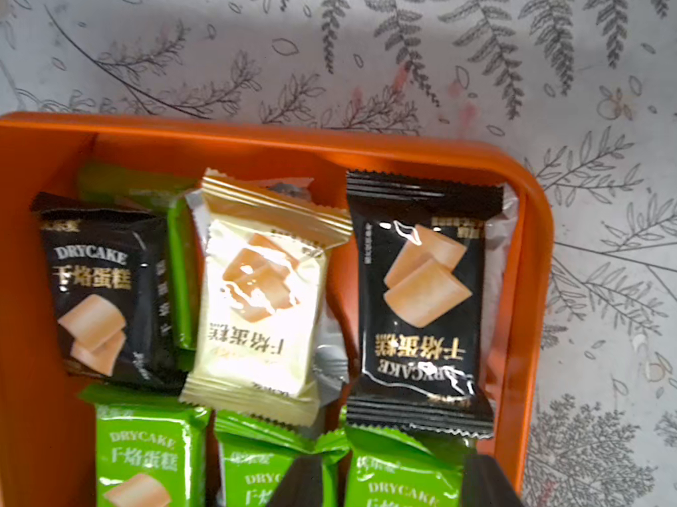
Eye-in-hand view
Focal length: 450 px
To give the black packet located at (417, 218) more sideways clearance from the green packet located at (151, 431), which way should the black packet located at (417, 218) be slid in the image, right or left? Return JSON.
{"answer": "right"}
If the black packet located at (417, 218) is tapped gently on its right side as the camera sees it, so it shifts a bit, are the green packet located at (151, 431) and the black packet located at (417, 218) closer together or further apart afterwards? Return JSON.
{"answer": "closer together"}
